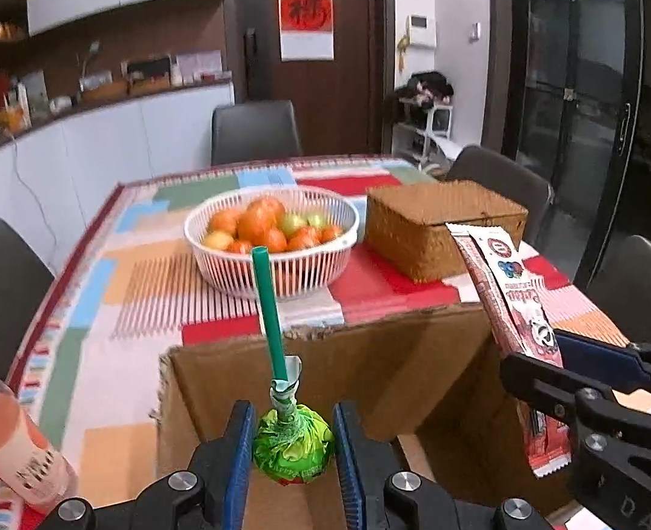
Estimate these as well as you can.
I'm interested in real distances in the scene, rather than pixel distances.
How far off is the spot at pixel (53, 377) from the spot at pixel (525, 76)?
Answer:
207.6 centimeters
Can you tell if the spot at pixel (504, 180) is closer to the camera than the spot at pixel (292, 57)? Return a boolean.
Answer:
True
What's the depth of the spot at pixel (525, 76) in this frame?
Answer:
150.3 centimeters
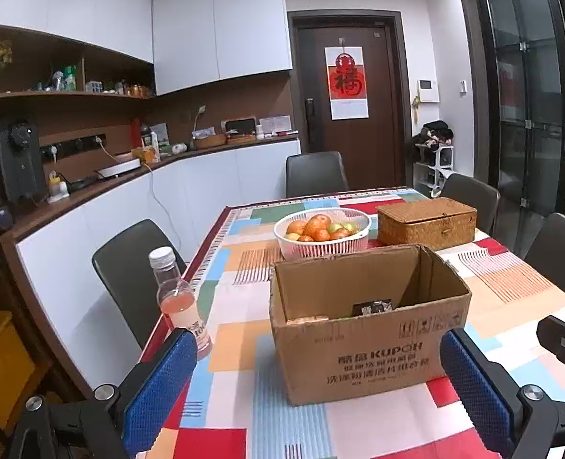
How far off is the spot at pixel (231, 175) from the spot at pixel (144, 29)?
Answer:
135.8 centimeters
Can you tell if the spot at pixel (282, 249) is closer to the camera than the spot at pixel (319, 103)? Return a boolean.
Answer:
True
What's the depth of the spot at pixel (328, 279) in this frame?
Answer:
43.5 centimeters
